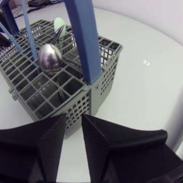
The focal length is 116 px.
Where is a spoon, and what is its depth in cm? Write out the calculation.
Location: (51, 55)
Edge pixels: (39, 65), (60, 51)
Size in the image = sqrt((60 - 39)**2 + (65 - 51)**2) = 25 px
Actual size ~ 2.8 cm
Depth = focal length * actual size / size in the image = 116 * 2.8 / 25 = 13.0 cm
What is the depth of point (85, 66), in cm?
10.8
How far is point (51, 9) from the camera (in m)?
0.651
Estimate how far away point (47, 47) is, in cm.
12.2
